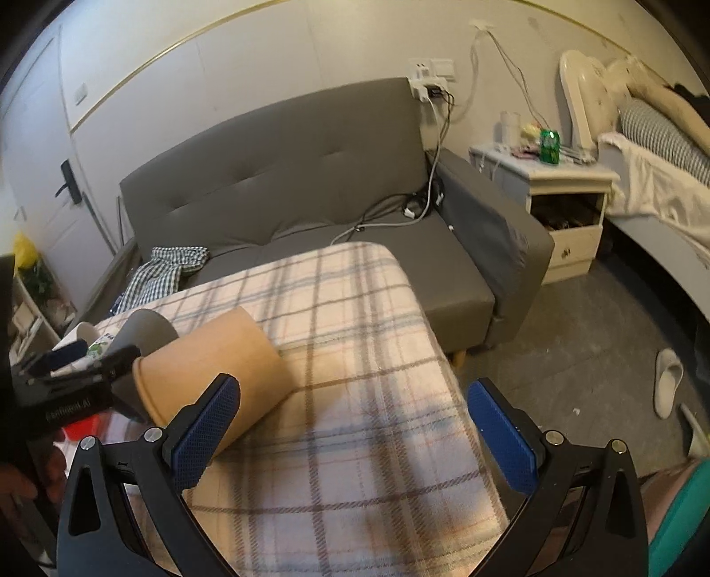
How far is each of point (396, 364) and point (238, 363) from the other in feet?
0.373

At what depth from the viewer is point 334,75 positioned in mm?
688

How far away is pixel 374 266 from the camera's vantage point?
0.300 meters

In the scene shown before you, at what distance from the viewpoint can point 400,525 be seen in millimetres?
111

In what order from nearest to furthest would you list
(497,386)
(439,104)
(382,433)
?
(382,433)
(497,386)
(439,104)

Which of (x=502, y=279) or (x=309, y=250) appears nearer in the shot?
(x=502, y=279)

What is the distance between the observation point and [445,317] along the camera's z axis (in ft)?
1.762

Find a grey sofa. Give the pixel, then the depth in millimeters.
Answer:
(310, 178), 792 millimeters

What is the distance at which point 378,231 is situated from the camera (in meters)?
0.775

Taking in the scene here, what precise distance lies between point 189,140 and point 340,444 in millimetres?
1000

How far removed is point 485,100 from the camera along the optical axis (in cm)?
74.1

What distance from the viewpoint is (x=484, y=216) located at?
1.731ft

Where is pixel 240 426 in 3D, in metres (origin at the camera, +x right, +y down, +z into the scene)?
(-0.073, 0.083, 0.151)

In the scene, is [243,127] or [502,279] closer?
[502,279]

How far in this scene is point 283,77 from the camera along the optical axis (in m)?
0.672

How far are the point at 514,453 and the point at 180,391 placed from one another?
158 millimetres

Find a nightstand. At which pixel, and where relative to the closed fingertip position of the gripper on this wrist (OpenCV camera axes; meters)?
(563, 187), offset (0.628, -0.370, 0.467)

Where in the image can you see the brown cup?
(213, 369)

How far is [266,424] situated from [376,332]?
0.384 feet

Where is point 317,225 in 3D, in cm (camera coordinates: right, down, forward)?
(-12.4, -23.8, 87.4)
